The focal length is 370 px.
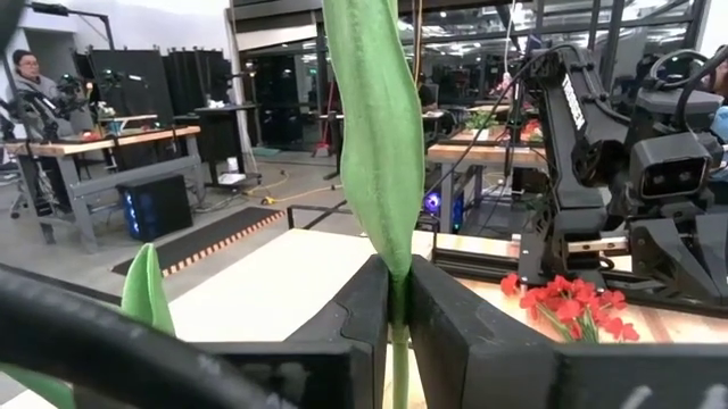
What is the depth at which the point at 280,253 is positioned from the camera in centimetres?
44.1

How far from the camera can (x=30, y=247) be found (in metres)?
3.041

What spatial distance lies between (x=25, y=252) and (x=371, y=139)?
3958mm

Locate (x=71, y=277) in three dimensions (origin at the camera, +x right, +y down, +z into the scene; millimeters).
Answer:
(-2044, 483, 2520)

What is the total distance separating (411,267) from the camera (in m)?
0.095

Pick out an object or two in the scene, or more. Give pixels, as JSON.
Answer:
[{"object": "green stem", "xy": [397, 340]}]

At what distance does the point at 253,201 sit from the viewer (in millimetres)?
3854

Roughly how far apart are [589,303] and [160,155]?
3.787 metres

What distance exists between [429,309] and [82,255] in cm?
359.1

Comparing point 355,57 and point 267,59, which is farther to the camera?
point 267,59

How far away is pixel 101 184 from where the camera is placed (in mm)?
2915

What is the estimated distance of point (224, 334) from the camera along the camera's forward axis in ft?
0.965

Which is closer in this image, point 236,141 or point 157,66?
point 157,66

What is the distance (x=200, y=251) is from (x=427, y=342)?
9.914 feet

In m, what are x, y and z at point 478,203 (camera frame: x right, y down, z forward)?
(0.885, -0.033, 2.913)

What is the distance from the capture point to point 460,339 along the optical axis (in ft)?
0.201

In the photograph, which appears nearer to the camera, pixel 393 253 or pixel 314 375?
pixel 314 375

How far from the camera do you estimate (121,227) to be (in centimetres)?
334.6
